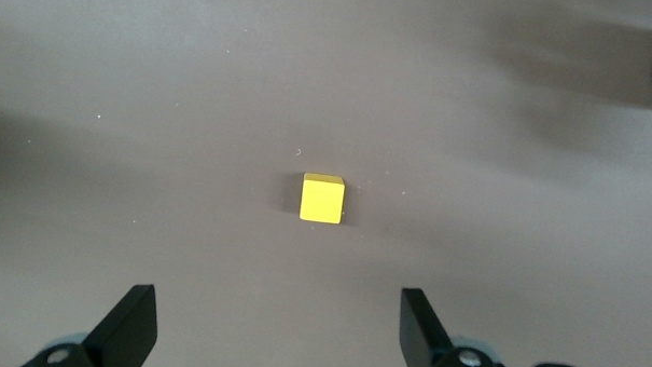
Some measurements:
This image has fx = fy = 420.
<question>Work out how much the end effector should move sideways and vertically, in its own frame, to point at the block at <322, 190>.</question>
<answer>1.2 in to the right, 1.3 in down</answer>
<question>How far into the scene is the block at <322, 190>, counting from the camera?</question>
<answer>19.9 in</answer>
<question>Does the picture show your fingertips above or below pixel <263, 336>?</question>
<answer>above</answer>
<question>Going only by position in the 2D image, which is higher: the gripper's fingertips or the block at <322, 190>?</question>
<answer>the block at <322, 190></answer>
